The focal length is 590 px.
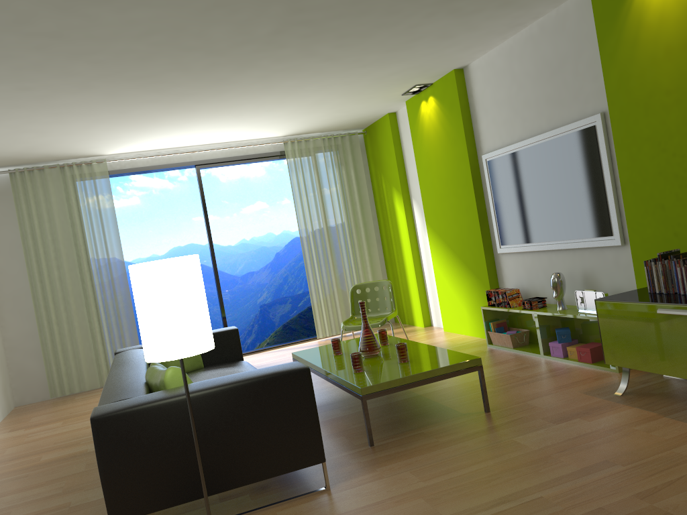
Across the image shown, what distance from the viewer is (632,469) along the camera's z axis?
2.59 metres

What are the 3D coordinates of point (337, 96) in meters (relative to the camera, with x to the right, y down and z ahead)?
(-0.06, -1.61, 5.96)

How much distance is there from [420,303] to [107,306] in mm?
3664

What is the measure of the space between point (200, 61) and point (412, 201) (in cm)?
356

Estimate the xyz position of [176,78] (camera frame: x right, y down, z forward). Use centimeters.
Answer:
(-127, -136, 453)

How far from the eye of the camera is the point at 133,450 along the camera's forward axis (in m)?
2.62

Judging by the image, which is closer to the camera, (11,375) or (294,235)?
(11,375)

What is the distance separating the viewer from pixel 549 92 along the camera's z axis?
4.62 m

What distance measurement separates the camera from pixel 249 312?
1361 cm

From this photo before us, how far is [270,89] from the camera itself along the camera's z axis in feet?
17.3

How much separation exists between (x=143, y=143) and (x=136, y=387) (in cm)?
413

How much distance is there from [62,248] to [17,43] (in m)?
3.66

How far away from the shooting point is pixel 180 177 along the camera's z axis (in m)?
13.3

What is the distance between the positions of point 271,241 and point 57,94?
9.28 meters

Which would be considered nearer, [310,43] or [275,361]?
[310,43]

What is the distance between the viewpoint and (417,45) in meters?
4.75

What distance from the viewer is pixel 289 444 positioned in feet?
9.34

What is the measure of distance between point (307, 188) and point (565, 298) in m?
3.80

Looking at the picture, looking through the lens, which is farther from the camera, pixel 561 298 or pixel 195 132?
pixel 195 132

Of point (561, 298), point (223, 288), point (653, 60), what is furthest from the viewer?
point (223, 288)

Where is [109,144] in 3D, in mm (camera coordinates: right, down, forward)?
(-2494, -1202, 6327)

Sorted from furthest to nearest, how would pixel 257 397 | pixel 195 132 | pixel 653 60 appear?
pixel 195 132 → pixel 653 60 → pixel 257 397

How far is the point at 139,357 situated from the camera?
14.0 feet
